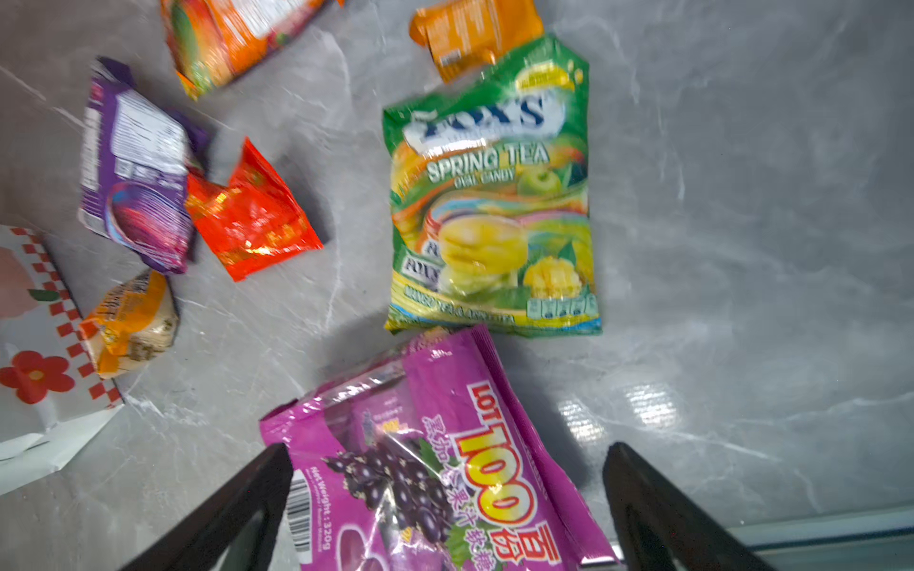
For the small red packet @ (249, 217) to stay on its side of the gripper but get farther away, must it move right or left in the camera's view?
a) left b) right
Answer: a
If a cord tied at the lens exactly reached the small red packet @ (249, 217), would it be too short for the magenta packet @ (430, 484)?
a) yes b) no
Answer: b
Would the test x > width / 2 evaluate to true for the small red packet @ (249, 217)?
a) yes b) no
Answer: b
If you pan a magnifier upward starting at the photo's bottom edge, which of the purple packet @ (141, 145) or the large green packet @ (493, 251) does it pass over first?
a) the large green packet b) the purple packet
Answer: a
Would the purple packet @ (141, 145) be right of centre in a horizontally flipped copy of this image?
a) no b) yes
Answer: b
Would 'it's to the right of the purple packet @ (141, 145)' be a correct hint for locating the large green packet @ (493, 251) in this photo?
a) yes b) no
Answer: a
